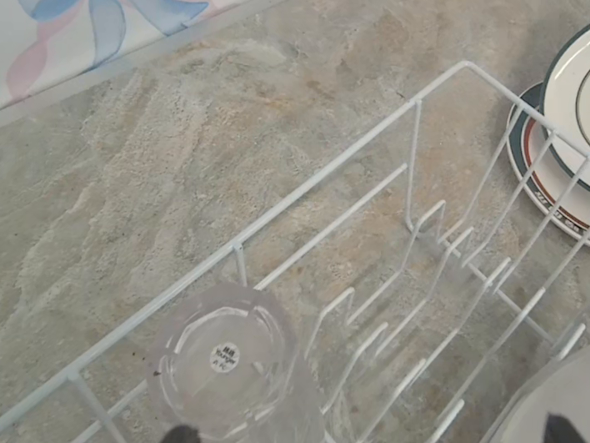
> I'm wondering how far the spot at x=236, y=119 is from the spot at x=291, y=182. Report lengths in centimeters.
7.4 cm
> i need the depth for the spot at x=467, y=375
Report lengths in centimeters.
37.7 cm
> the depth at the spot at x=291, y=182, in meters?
0.445 m
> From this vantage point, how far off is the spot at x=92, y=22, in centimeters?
48.4 cm
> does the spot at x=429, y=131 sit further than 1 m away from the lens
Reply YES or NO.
NO
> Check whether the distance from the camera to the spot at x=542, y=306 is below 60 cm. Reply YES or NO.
YES
